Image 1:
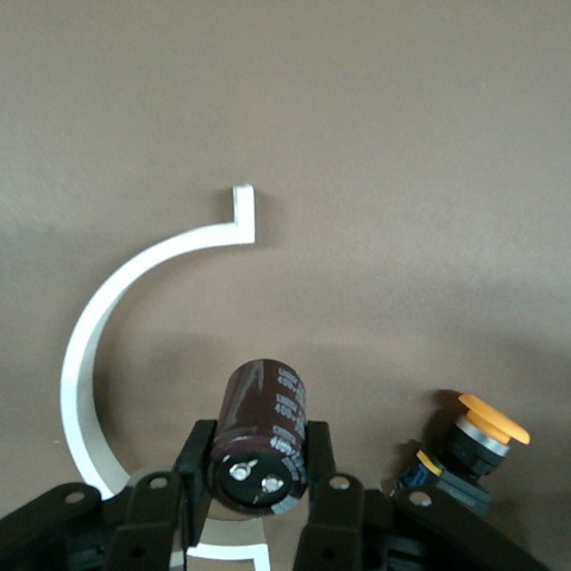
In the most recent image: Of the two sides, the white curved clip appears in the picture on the left.
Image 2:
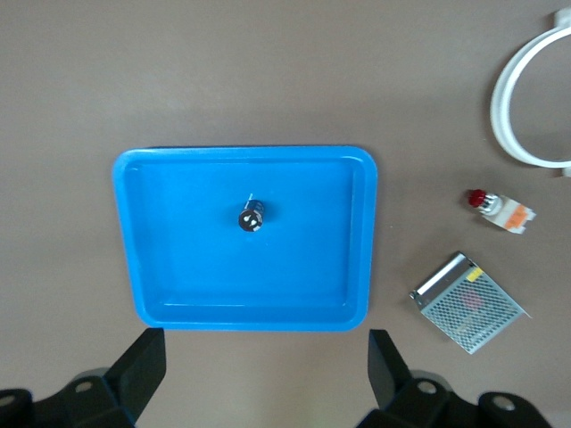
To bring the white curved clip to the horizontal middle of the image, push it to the left.
